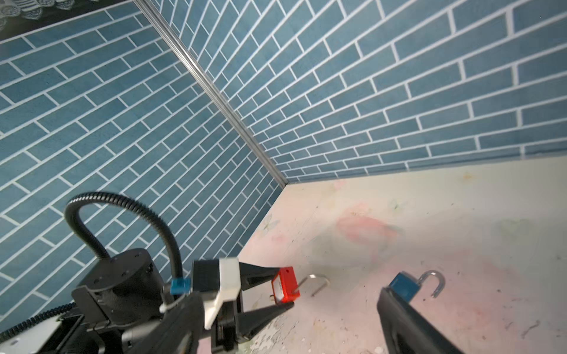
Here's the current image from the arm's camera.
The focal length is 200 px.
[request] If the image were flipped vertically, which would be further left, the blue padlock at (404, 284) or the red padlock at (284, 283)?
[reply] the red padlock
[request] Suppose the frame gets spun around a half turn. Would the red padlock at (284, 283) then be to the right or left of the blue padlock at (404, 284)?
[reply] right
